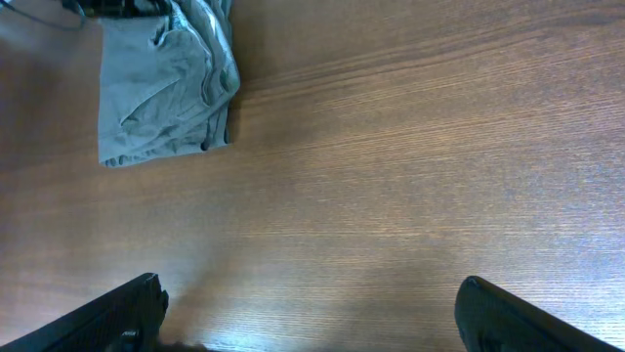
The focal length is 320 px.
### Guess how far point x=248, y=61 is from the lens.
I'd estimate 17.5 inches.

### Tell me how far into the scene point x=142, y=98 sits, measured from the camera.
17.9 inches or so.

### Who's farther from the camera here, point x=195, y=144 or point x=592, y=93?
Point x=195, y=144, by depth.

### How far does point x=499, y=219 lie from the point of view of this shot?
It's 11.8 inches away.

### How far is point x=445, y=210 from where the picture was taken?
Around 12.5 inches.

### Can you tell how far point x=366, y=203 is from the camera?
Somewhere near 13.9 inches.

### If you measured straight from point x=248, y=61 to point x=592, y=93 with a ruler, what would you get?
Somewhere around 15.2 inches.

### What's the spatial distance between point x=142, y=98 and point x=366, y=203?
It comes to 13.9 inches.

